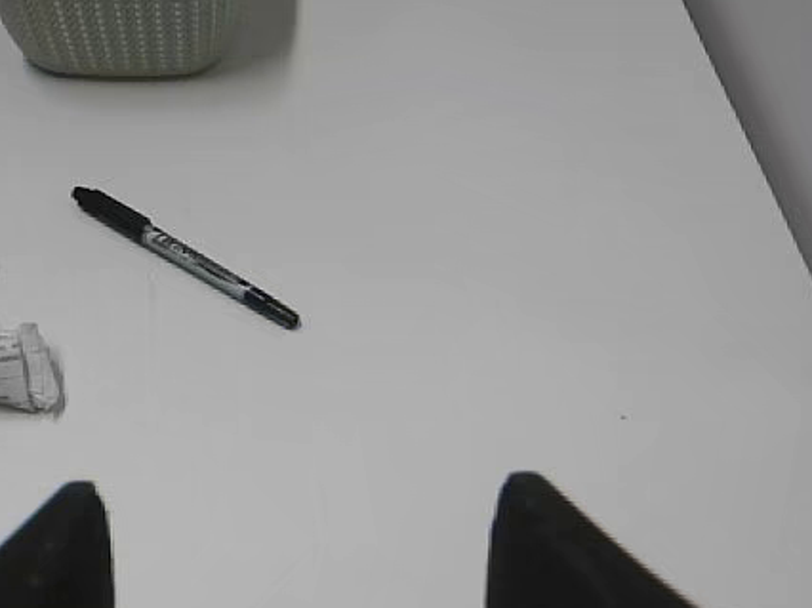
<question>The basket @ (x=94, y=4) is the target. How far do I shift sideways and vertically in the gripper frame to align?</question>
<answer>10.2cm left / 3.7cm up</answer>
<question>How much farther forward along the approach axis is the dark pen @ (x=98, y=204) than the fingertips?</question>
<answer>36.2cm</answer>
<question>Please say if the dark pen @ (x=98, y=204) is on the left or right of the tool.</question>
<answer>left</answer>
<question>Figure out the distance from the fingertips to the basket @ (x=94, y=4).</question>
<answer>43.5cm</answer>
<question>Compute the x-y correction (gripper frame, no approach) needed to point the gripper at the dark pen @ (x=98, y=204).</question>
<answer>9.8cm left / 5.2cm down</answer>
